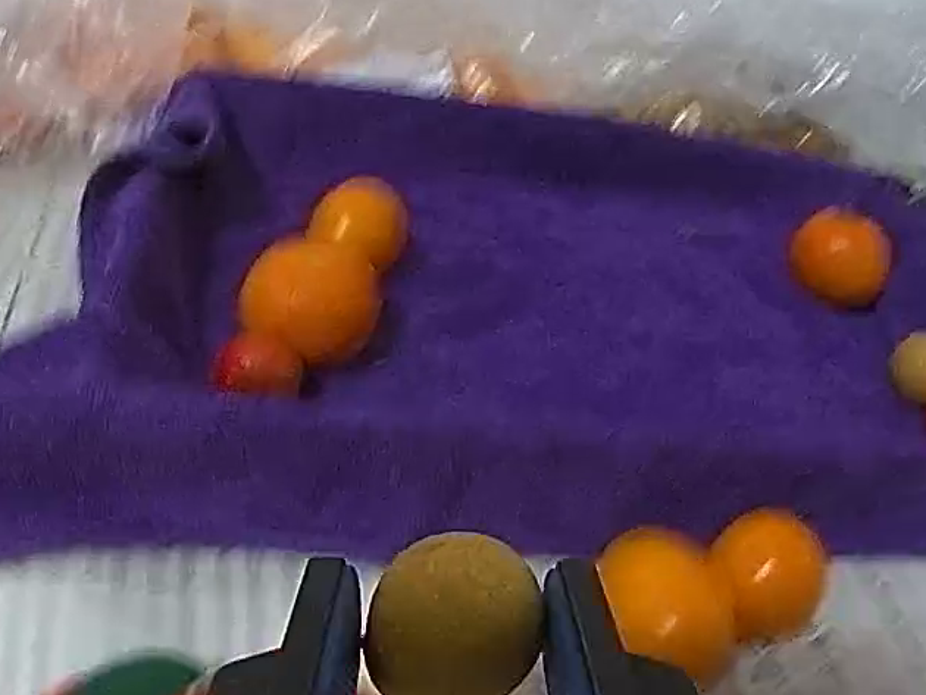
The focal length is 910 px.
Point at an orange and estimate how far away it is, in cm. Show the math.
Pixel: (312, 294)
Opposite edges: (252, 266), (374, 327)
Size in the image = √((374 − 252)² + (327 − 266)²) = 136 px
Real size ≈ 3.8 cm
Distance from the camera = focal length × real size ÷ size in the image = 910 × 3.8 ÷ 136 = 25.4 cm
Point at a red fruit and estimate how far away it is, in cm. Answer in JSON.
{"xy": [255, 360], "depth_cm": 22.7}
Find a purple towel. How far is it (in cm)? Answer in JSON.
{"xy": [597, 347], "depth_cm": 29.5}
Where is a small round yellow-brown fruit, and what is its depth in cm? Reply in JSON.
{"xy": [459, 611], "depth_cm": 11.1}
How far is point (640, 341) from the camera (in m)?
0.301
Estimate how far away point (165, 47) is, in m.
0.331
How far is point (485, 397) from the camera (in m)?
0.263
